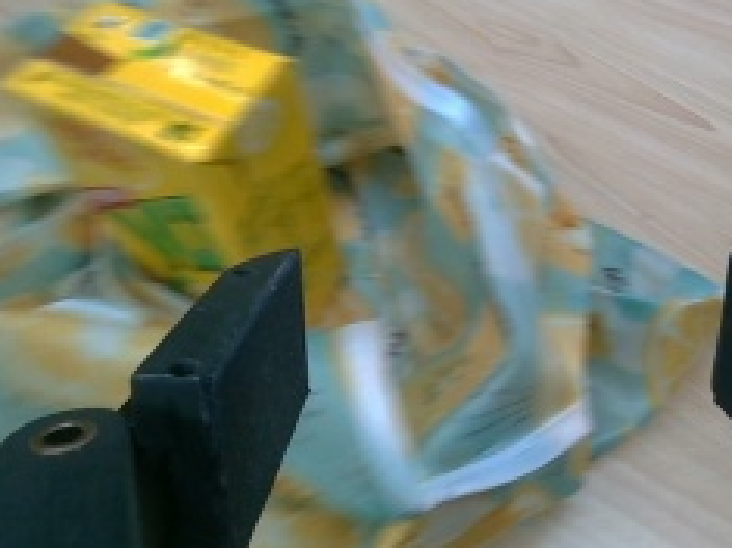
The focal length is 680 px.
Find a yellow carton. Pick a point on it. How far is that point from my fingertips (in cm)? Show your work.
Where the fingertips would meet: pixel (507, 291), depth ~ 11.2 cm
Yellow carton: pixel (182, 132), depth ~ 16.0 cm
Ahead = object depth - fingertip depth = 16.0 - 11.2 = 4.8 cm
Right of the fingertips ~ -7.3 cm
Down from the fingertips ~ -3.5 cm
Total distance = sqrt(ahead**2 + right**2 + down**2) = sqrt(4.8**2 + (-7.3)**2 + (-3.5)**2) = 9.4 cm
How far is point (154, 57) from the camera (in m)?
0.173
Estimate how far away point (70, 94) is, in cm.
16.6
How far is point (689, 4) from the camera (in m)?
0.358
